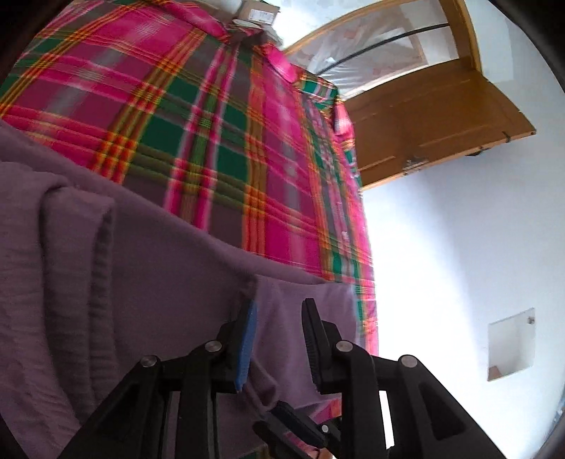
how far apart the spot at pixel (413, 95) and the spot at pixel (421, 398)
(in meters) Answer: About 1.893 m apart.
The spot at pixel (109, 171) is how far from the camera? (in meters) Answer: Approximately 0.105 m.
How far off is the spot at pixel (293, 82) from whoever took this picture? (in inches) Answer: Its depth is about 15.1 in.
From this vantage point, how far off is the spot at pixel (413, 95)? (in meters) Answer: I'd say 1.110 m.
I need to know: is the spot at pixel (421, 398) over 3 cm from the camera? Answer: yes
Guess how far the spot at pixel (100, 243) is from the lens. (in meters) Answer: Roughly 0.095 m.
